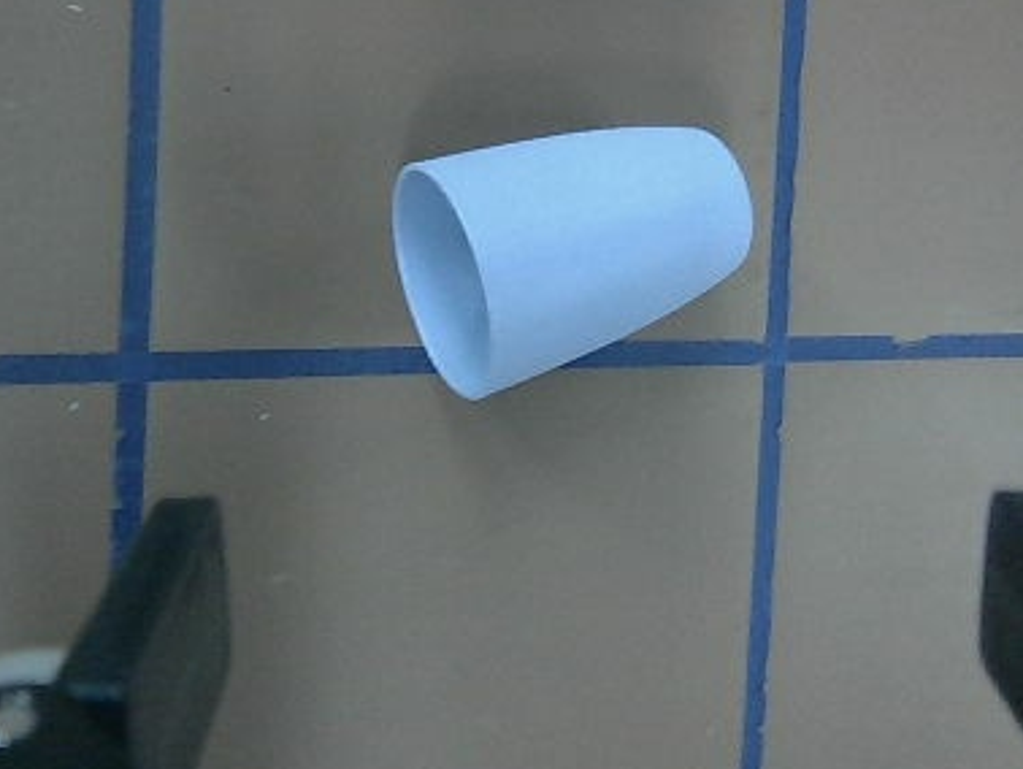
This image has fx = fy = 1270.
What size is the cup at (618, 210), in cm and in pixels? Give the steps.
Physical size ≈ 12.2 cm
Endpoints: (407, 297), (735, 162)
Size in the image = √((735 − 407)² + (297 − 162)²) = 355 px
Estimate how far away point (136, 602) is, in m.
0.12
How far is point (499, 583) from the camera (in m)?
0.46
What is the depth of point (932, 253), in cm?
51.6
